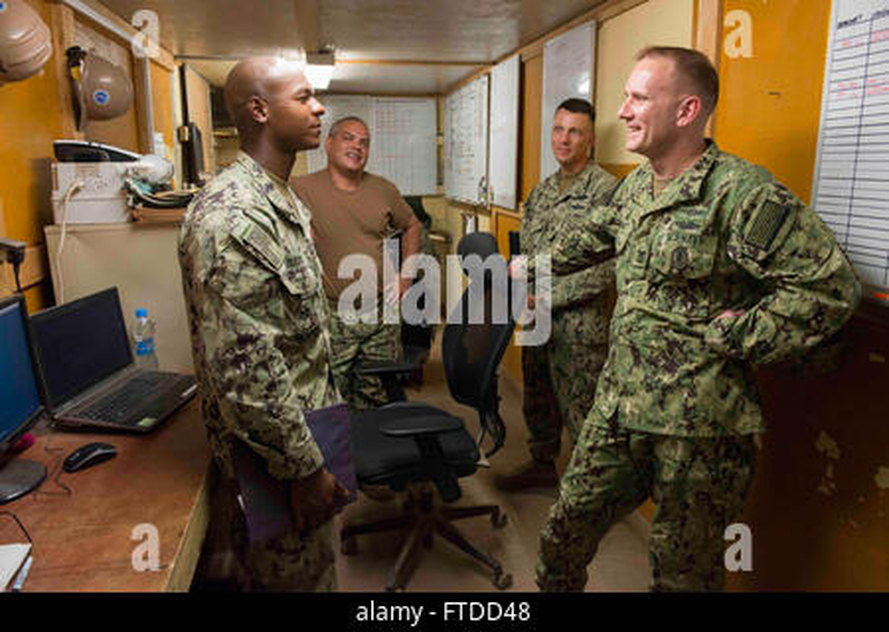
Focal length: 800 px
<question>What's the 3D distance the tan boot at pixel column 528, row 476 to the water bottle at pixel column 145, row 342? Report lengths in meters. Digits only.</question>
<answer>1.55</answer>
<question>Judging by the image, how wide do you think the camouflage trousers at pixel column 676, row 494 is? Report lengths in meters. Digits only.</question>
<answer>0.39</answer>
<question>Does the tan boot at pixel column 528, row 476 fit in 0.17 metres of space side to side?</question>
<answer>yes</answer>
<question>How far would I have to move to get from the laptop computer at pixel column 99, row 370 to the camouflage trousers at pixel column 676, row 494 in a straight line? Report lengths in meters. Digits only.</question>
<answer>1.47</answer>
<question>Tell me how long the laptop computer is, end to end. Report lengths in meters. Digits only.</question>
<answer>0.42</answer>
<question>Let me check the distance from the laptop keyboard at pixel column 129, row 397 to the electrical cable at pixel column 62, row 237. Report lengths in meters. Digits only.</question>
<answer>0.56</answer>
